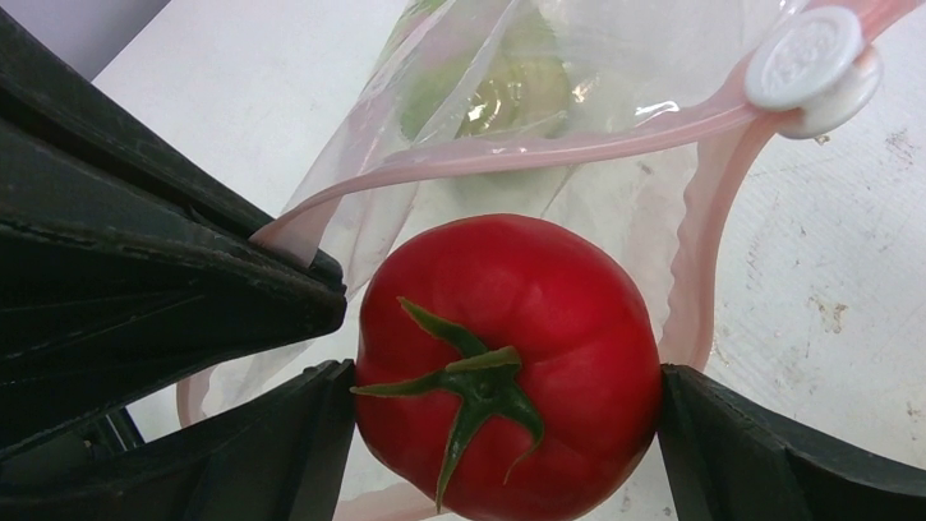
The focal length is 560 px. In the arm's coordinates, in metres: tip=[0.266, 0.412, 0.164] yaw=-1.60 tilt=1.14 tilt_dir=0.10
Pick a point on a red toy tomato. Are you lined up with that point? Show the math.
Red toy tomato: at (506, 326)
Spot straight below the gripper: (504, 373)
Gap right in the image: about 0.011 m
Gap up in the image: about 0.004 m
Image right, in the arm's axes = (cos(yaw), sin(yaw)) = (cos(-1.60), sin(-1.60)) = (-0.029, -1.000)
Image up, in the arm's axes = (-sin(yaw), cos(yaw)) = (1.000, -0.029)
Move = gap right * image right + gap up * image up = 0.011 * (-0.029, -1.000) + 0.004 * (1.000, -0.029) = (0.004, -0.011) m
Goal = tip + move = (0.266, 0.412) + (0.004, -0.011) = (0.270, 0.401) m
Length of the move = sqrt(0.004^2 + (-0.011)^2) = 0.012 m
Lined up (within 0.02 m)? 0.012 < 0.02, so yes
